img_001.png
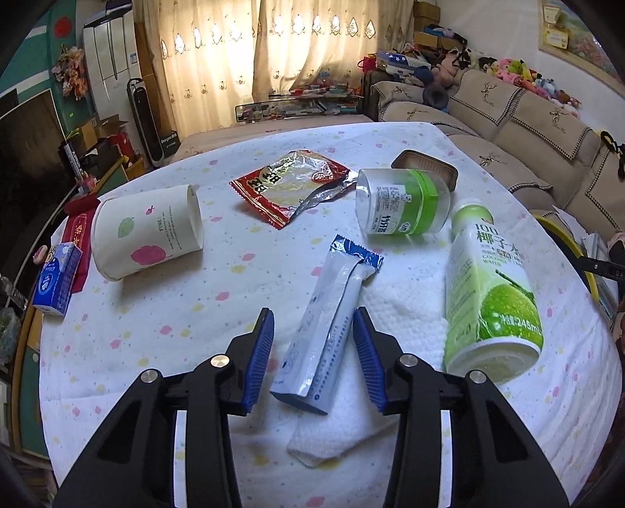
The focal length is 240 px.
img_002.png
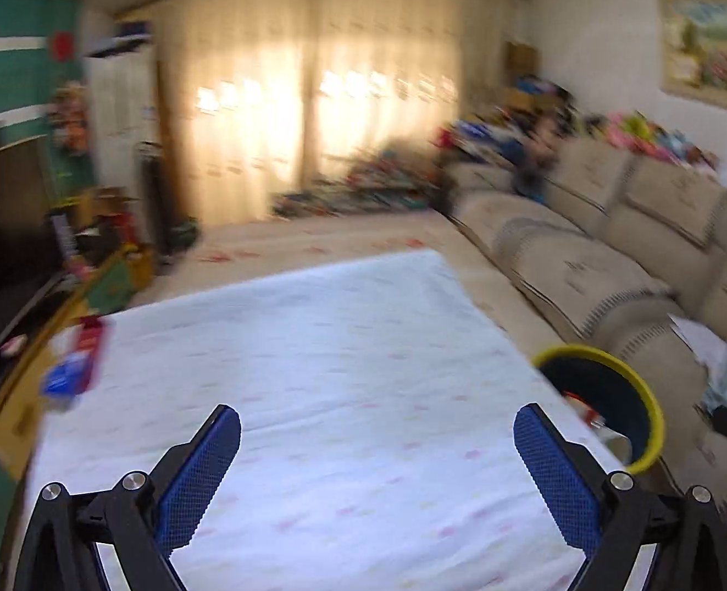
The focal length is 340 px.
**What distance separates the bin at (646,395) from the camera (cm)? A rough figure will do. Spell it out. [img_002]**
Thirty-three centimetres.

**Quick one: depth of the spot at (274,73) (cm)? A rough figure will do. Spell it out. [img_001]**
One hundred ninety-nine centimetres.

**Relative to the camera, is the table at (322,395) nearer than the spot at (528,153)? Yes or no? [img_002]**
Yes.

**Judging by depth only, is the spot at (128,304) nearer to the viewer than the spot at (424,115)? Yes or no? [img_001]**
Yes.

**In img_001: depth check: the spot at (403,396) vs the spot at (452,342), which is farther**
The spot at (452,342).

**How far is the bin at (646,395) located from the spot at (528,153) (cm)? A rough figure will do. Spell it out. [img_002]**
Two hundred seventeen centimetres.

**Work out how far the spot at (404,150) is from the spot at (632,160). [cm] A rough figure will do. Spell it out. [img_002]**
One hundred eighty-five centimetres.

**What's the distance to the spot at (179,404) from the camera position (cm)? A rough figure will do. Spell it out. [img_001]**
Six centimetres.

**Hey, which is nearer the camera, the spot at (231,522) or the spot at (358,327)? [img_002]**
The spot at (231,522).

